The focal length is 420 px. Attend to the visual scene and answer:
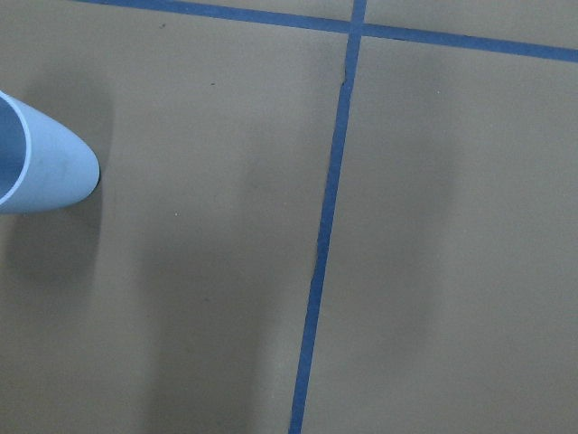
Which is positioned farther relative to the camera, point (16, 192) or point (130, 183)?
point (130, 183)

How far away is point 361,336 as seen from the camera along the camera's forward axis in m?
0.334

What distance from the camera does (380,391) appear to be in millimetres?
333

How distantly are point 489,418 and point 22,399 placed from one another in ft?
1.254

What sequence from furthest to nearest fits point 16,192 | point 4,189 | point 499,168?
point 499,168, point 4,189, point 16,192

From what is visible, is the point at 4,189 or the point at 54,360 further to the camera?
the point at 54,360

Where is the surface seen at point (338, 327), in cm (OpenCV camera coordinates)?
(3.9, 9.0, 33.6)

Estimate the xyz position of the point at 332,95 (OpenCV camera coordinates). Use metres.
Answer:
(0.035, -0.098, 0.339)

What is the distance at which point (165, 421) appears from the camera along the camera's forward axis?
0.341 metres

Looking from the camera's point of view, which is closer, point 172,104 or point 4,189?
point 4,189

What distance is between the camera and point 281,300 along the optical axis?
0.338 m

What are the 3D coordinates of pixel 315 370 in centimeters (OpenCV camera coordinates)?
(2.1, 12.4, 33.6)

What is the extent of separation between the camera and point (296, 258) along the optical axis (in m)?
0.338

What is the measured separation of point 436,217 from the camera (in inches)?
13.12

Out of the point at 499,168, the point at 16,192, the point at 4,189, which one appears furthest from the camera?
the point at 499,168

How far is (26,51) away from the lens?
1.158ft

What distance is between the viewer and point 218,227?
0.342 metres

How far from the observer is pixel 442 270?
33.2cm

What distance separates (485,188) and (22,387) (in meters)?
0.414

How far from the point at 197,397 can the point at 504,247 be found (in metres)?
0.274

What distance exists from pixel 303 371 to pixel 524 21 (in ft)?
1.087

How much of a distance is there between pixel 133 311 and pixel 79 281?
5.1cm

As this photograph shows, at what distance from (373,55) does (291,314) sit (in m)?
0.220
